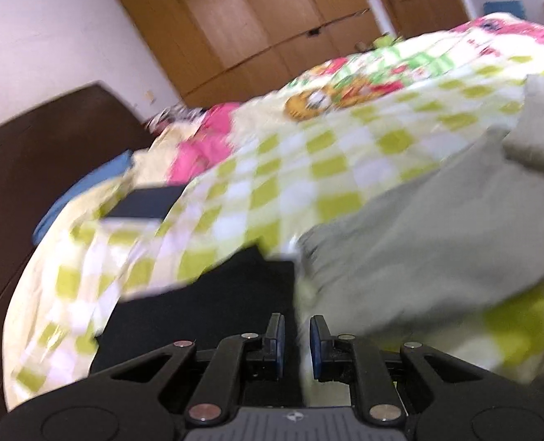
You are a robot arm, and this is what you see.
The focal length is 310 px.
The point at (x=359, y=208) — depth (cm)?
33.0 cm.

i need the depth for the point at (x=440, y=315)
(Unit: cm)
18.2 cm.

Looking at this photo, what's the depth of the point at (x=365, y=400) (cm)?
5.9 cm.

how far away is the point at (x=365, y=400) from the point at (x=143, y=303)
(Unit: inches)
11.7 in.

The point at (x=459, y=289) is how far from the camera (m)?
0.184 m.

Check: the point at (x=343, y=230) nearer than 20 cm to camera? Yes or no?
No.

